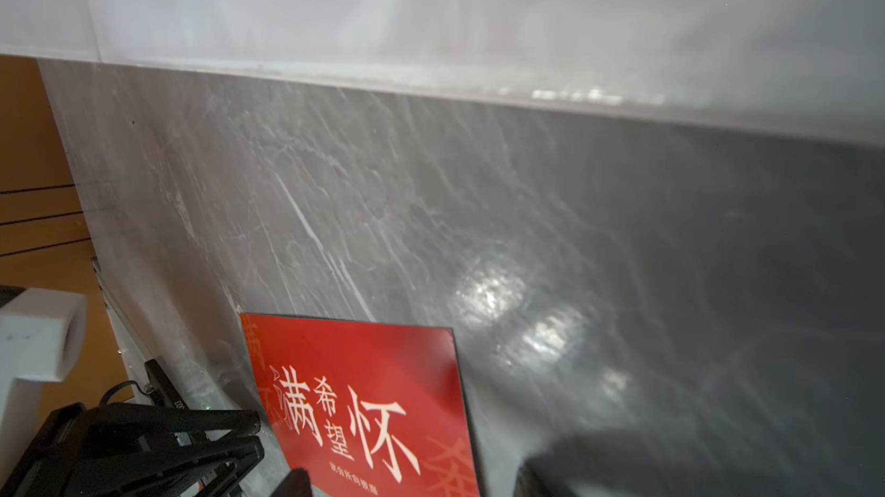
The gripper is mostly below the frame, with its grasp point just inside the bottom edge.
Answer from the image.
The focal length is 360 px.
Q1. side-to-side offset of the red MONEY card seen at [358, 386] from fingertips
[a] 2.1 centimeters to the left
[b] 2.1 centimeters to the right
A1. a

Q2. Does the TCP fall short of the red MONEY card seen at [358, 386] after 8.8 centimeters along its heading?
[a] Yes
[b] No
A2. b

